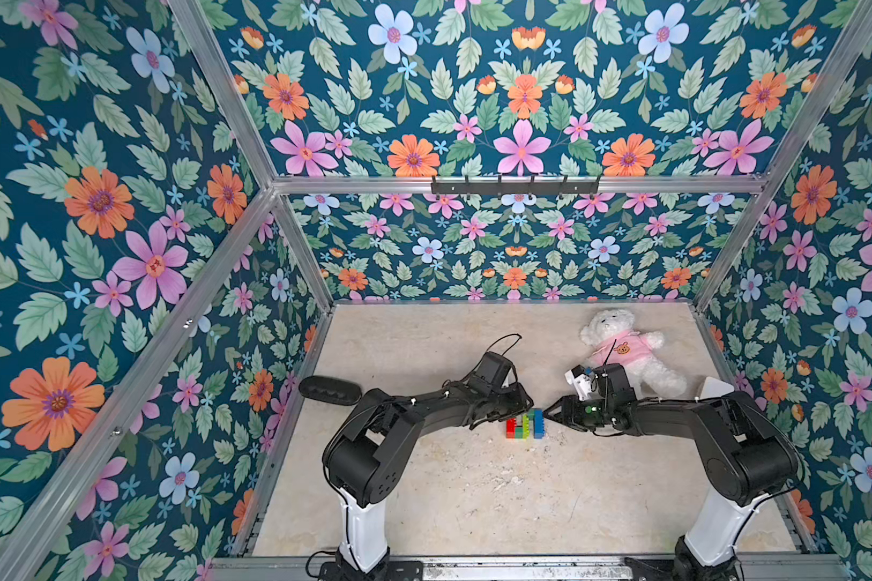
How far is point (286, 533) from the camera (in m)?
0.81
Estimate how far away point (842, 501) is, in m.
0.78
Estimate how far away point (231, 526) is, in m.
0.84
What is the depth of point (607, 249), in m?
1.12
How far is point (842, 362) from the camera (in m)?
0.78
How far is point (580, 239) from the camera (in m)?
1.09
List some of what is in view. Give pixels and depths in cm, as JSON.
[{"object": "black hook rail", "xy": [438, 187], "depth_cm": 92.9}, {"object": "black oval case", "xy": [335, 390], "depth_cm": 98.5}]
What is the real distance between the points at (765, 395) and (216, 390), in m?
1.27
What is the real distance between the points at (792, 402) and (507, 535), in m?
0.71
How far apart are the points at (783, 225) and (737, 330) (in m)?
0.30
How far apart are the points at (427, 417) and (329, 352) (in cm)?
66.4
